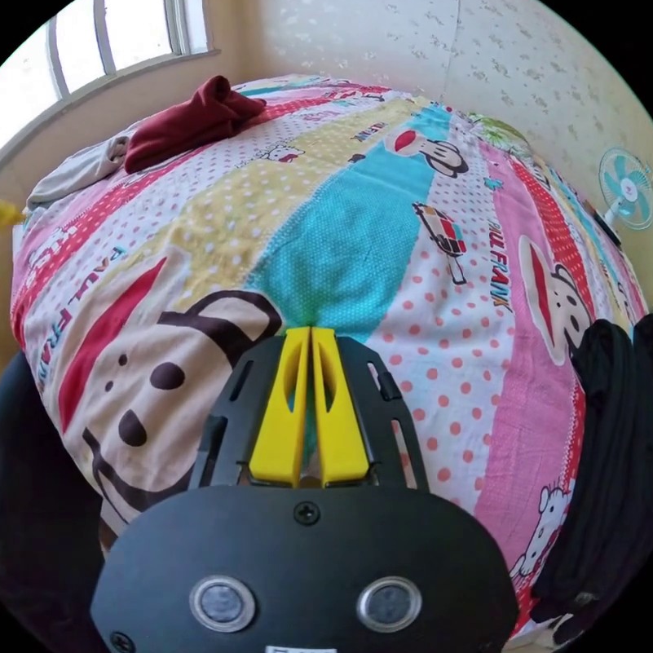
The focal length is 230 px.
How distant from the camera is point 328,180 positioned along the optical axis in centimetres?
24.1

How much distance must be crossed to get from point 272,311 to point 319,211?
0.119m

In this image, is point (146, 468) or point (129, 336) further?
point (129, 336)

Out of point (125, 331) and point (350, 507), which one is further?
point (125, 331)

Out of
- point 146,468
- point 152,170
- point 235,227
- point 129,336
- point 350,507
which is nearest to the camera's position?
point 350,507

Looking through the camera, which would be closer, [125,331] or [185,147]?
[125,331]

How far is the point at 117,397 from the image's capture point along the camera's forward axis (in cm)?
10.5

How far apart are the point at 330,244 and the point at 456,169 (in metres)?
0.375

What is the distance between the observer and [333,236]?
0.196m

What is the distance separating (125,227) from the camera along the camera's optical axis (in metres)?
0.183

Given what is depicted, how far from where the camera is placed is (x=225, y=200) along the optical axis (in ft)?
0.671

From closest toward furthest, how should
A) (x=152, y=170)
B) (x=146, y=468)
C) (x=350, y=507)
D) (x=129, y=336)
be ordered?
(x=350, y=507), (x=146, y=468), (x=129, y=336), (x=152, y=170)

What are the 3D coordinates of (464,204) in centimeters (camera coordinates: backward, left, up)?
(-28.0, -20.6, 18.1)

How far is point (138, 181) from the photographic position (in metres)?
0.239

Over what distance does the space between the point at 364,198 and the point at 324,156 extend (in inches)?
4.99

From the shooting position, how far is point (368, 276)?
0.185 m

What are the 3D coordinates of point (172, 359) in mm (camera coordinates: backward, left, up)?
(-120, 95, -19)

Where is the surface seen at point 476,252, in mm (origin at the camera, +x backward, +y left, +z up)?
(-227, -174, 86)

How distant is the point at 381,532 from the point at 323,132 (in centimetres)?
50.8

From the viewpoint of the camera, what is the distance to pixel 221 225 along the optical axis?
0.187m

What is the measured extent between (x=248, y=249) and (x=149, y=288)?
8.9 centimetres

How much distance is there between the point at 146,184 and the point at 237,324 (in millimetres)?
305

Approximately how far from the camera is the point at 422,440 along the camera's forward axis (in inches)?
4.95
